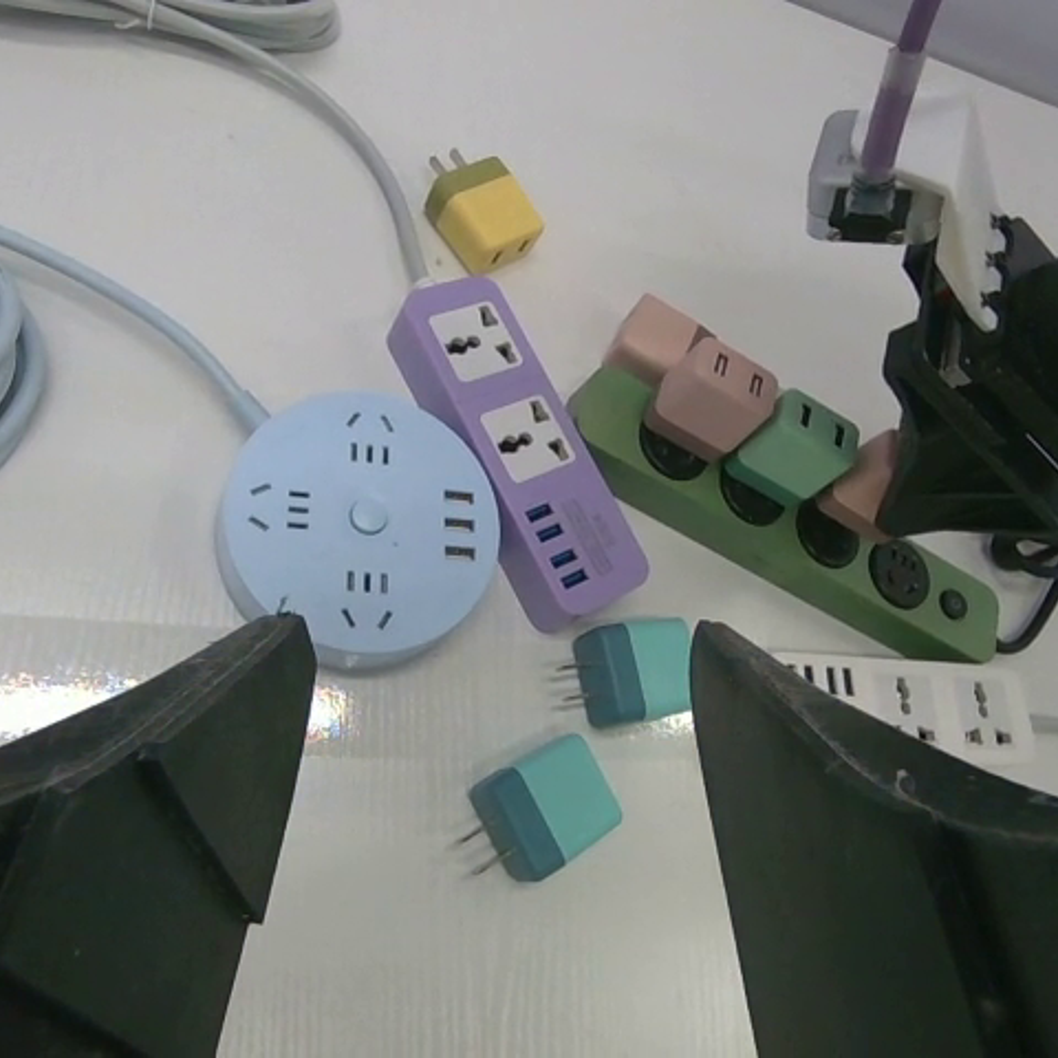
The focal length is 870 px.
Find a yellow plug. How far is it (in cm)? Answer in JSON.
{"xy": [479, 208], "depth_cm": 41.0}
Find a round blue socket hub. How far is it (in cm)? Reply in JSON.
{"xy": [355, 519], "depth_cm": 33.1}
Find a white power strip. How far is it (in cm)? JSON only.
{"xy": [964, 710], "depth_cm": 41.3}
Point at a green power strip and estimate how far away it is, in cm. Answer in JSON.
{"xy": [944, 618], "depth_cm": 43.1}
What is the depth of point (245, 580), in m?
0.310
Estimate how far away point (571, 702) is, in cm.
37.2
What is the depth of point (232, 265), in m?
0.380
